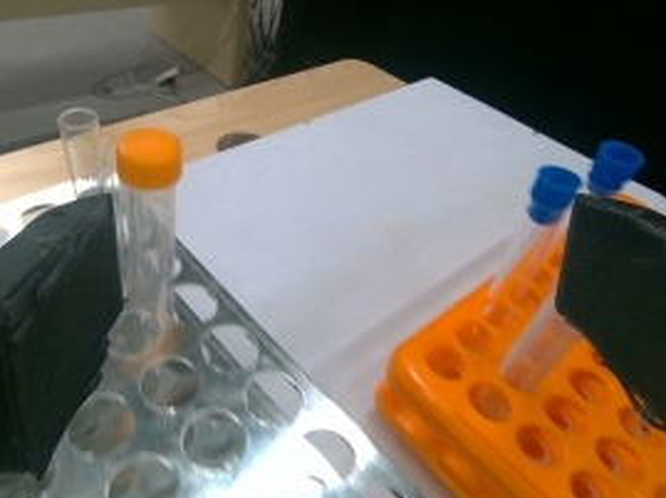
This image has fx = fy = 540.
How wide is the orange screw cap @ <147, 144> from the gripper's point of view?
~0.02 meters
